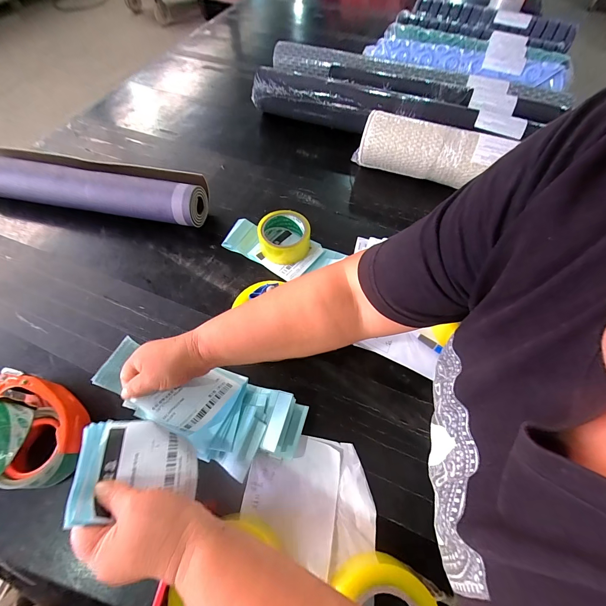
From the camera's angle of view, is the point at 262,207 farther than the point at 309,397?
Yes

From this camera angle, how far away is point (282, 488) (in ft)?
1.250

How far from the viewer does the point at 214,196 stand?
63.2cm

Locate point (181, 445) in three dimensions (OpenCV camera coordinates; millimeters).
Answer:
(-144, 169, 340)

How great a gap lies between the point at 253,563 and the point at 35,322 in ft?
1.717

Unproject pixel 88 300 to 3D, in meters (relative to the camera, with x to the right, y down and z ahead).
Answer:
(-0.385, -0.004, 0.514)

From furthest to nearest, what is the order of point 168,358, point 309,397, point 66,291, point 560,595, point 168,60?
point 168,60 → point 66,291 → point 309,397 → point 168,358 → point 560,595

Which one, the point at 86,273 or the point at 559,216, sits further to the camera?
the point at 86,273

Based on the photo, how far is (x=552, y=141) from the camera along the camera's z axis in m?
0.167

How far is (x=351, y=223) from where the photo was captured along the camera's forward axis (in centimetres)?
60.3

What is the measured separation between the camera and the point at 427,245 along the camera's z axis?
0.773 feet

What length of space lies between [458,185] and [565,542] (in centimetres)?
64.2

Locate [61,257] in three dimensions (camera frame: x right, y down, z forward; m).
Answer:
(-0.466, -0.088, 0.553)

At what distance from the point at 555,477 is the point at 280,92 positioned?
85.6cm

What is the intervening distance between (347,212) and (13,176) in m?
0.678

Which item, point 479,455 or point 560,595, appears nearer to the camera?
point 560,595

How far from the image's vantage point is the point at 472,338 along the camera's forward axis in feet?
0.761

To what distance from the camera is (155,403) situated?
1.155 feet

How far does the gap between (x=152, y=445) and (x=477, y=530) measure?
1.038 ft

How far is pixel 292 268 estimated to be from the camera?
1.776 ft

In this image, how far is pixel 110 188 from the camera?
0.554 m

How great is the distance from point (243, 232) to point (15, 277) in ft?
1.420

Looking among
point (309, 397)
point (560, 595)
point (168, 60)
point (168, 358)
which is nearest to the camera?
point (560, 595)
